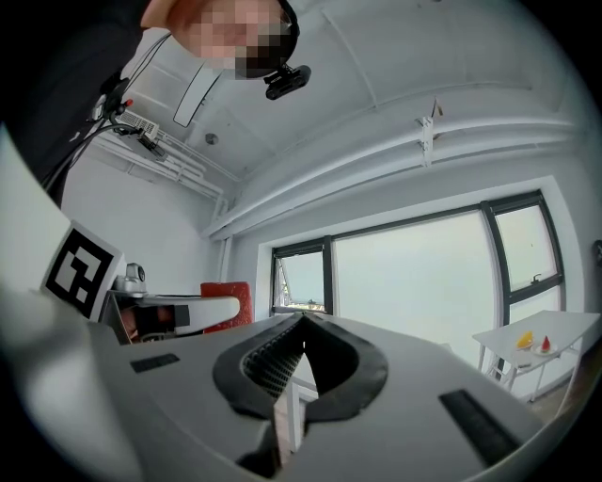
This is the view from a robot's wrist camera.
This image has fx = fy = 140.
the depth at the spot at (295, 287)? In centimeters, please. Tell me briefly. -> The spot at (295, 287) is at a depth of 200.0cm.
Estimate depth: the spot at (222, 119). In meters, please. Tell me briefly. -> From where the picture was taken, the spot at (222, 119) is about 1.443m away.
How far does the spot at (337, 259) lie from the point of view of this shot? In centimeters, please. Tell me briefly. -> The camera sees the spot at (337, 259) at a depth of 155.5cm.
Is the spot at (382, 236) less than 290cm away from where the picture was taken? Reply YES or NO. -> YES.
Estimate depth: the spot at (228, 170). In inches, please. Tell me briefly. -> From the viewpoint of this photo, the spot at (228, 170) is 92.7in away.
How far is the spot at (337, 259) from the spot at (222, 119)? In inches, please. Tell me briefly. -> distance from the spot at (337, 259) to the spot at (222, 119) is roughly 94.6in
